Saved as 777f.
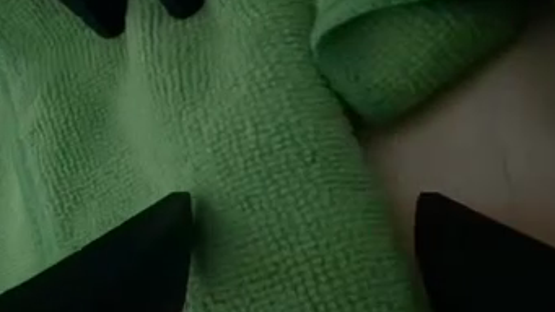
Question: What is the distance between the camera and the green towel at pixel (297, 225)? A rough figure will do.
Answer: Its depth is about 10 centimeters.

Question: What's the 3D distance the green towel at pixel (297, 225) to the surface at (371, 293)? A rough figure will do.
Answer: They're about 2 centimeters apart.

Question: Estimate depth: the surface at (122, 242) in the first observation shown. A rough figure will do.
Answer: 8 centimeters or so.

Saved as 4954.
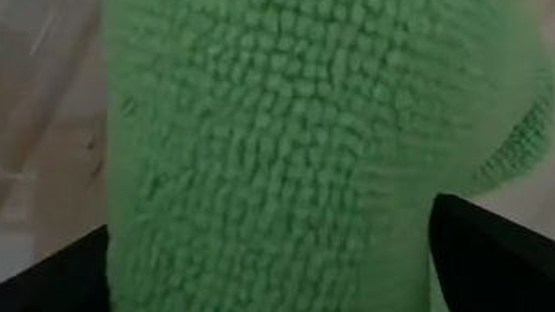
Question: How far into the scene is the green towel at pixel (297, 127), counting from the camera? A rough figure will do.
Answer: 7 centimeters.

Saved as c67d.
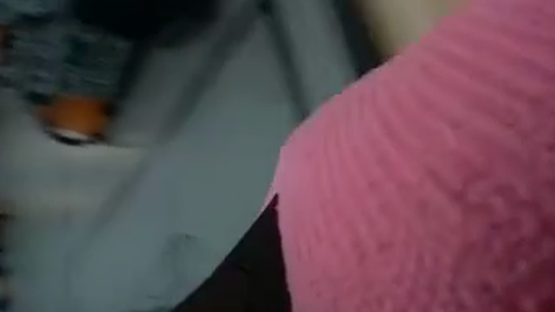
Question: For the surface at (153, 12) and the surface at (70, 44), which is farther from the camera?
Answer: The surface at (70, 44) is further away.

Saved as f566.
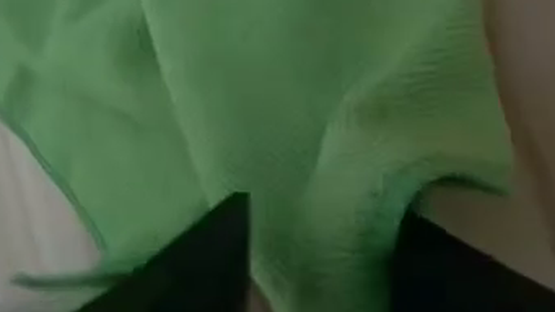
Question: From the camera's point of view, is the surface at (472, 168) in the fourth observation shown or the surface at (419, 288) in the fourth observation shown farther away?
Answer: The surface at (472, 168) in the fourth observation shown, I'd say.

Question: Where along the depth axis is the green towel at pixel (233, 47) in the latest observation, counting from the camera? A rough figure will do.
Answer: 13 centimeters, roughly.

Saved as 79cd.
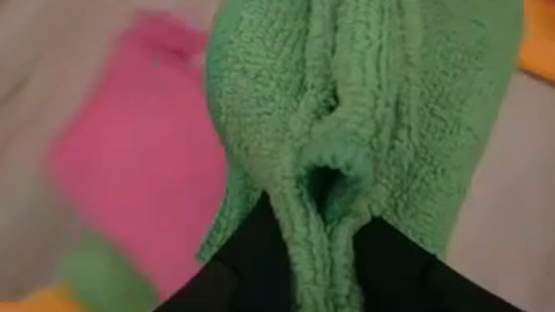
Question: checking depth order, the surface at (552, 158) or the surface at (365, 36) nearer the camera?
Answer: It looks like the surface at (365, 36) is nearer.

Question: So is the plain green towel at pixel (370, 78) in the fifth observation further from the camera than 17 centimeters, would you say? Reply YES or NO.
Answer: NO

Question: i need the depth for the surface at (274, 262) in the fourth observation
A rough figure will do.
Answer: The surface at (274, 262) in the fourth observation sits about 12 centimeters away.

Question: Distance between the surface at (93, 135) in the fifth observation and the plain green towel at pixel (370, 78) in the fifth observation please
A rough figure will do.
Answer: ~23 centimeters

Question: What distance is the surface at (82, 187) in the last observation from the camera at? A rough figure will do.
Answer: Estimated at 28 centimeters.

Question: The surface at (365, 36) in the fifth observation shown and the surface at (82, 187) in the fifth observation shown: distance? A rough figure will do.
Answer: That's roughly 23 centimeters.

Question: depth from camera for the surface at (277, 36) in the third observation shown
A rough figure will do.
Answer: I'd say 198 centimeters.

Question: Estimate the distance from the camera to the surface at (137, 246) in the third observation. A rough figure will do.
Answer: 317 centimeters or so.

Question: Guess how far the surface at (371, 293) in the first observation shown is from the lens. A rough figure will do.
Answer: The surface at (371, 293) in the first observation shown sits about 9 centimeters away.

